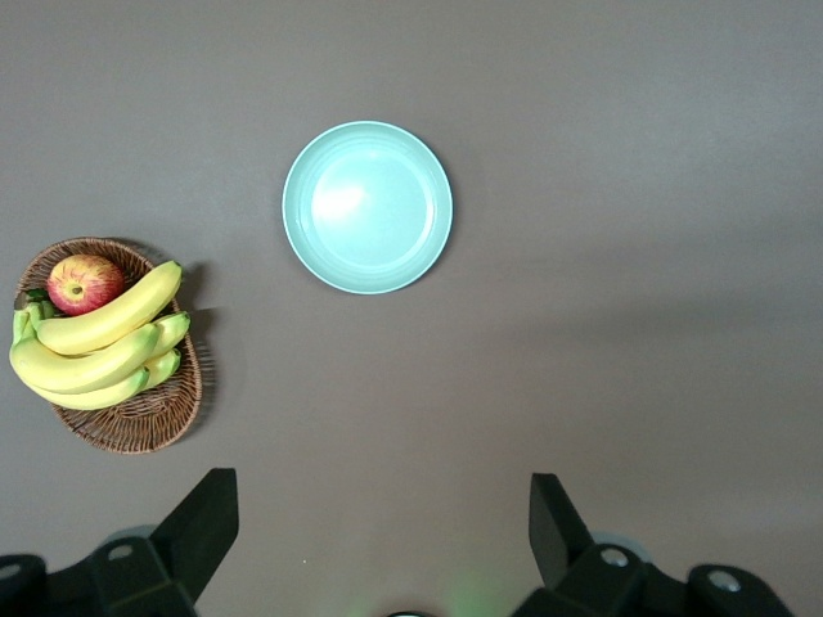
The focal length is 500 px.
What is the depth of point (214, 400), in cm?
65.5
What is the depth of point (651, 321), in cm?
62.5
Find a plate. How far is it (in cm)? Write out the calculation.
Position in the image: (367, 193)
Opposite edges: (367, 121), (367, 293)
Size in the image = 293 - 121 = 172 px
True size ≈ 19.8 cm
Distance from the camera = focal length × true size / size in the image = 500 × 19.8 / 172 = 57.6 cm
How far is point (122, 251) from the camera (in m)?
0.586
